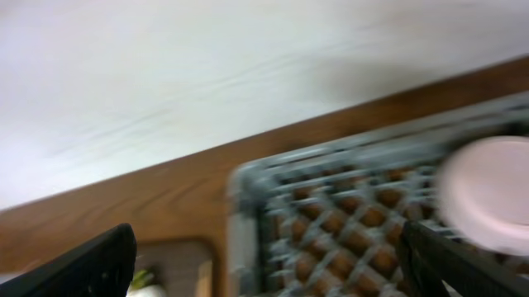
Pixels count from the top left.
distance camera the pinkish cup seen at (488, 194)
24.6 centimeters.
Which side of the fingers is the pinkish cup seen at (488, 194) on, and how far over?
Right by 20.9 centimeters.
